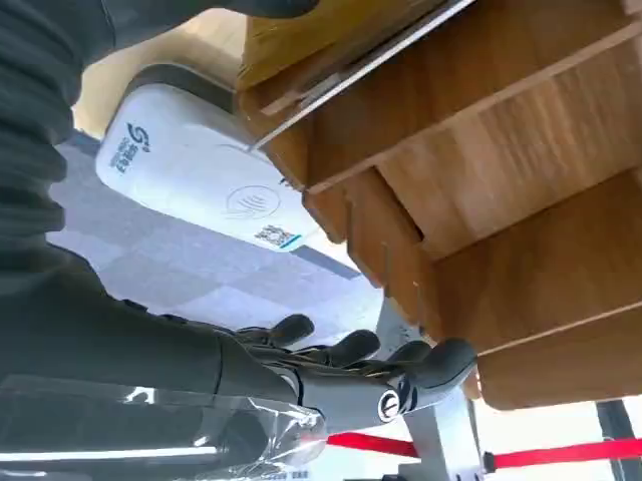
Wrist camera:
> What is the depth value of the white sensor near (202,170) (mm)? Answer in a sentence. Write "None" for anything that's not in the picture.
Looking through the camera, the white sensor near (202,170) is about 215 mm away.
